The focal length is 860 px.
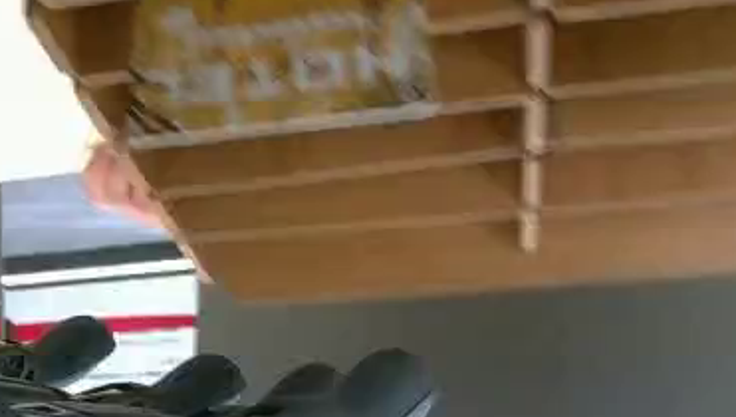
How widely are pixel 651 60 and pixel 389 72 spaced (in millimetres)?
78

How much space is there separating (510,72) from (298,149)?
0.06 metres

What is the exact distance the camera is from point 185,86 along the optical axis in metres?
0.15

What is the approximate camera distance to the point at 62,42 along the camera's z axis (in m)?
0.17

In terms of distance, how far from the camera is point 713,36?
0.645 ft

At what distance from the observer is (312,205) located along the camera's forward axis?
9.47 inches

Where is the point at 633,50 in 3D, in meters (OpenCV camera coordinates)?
(0.056, -0.034, 0.197)

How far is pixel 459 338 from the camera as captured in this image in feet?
1.23

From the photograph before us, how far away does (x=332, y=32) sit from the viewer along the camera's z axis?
150 millimetres

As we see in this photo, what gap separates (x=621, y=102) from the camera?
0.709 ft

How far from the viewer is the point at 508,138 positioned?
218 mm

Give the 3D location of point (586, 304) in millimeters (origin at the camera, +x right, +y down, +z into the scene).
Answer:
(87, 39, 376)

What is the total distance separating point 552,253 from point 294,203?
7.6 cm

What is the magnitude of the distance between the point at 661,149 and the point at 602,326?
0.15 meters

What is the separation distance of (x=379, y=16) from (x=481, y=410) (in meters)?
0.25

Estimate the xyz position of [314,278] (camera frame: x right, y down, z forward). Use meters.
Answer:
(-0.018, 0.021, 0.265)

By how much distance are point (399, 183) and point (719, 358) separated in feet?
0.61

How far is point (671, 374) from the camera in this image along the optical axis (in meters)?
0.36
